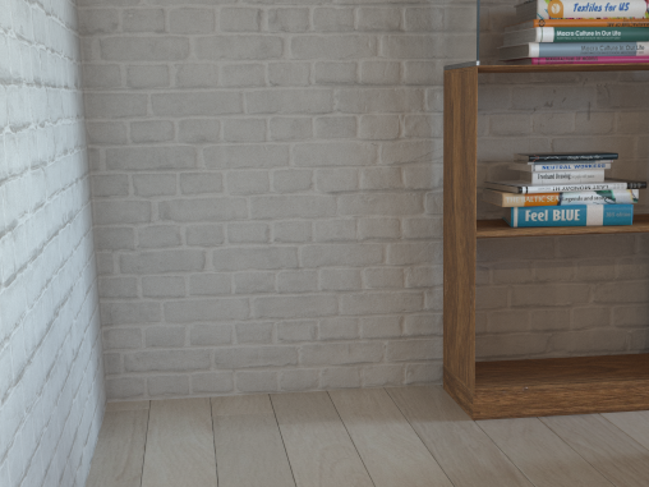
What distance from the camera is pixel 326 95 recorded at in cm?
326

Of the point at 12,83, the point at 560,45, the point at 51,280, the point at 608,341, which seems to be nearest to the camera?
the point at 12,83

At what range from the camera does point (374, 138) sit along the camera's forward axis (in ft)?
10.8

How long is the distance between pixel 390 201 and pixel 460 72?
0.46 m

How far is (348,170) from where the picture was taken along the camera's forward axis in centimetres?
329

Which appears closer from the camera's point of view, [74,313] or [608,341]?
[74,313]

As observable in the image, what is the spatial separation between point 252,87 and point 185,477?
1.19m

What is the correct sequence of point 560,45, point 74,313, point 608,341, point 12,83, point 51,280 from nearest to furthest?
point 12,83, point 51,280, point 74,313, point 560,45, point 608,341

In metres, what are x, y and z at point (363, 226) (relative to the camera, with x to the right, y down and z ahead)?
(0.12, -0.05, 3.31)

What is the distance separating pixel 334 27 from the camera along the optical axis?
10.6 feet

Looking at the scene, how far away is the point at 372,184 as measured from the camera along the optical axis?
10.8 ft

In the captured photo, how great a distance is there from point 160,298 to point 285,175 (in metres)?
0.51

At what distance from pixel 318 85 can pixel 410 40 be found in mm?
291

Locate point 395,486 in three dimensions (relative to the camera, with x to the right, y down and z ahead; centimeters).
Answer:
(16, 55, 247)

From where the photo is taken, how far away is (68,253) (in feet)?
8.22

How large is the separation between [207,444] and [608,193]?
1269 mm

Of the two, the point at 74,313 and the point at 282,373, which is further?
the point at 282,373

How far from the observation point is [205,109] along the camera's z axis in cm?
322

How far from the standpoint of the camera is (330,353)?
132 inches

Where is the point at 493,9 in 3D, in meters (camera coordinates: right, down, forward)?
(0.48, -0.66, 3.29)

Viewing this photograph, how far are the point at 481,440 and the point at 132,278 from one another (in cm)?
113

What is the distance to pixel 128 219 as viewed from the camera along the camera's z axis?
323 centimetres

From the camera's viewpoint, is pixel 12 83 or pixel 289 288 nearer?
pixel 12 83
